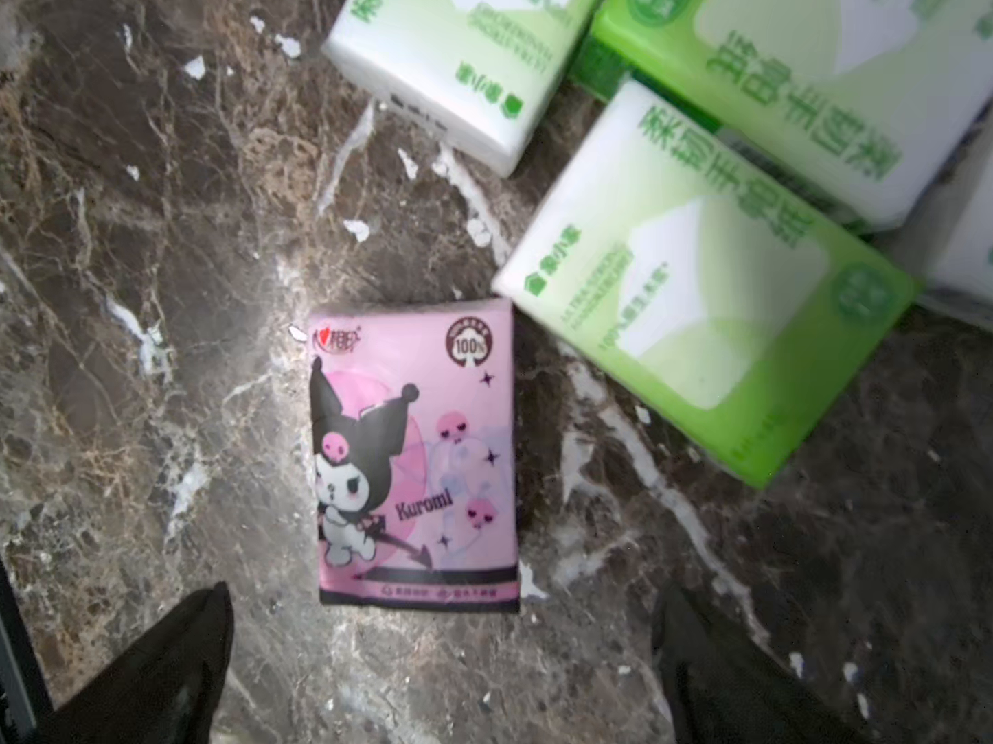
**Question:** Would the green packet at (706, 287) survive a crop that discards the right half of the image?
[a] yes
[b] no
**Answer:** [b] no

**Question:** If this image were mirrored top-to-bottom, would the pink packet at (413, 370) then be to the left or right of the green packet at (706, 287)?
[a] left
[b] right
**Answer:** [a] left

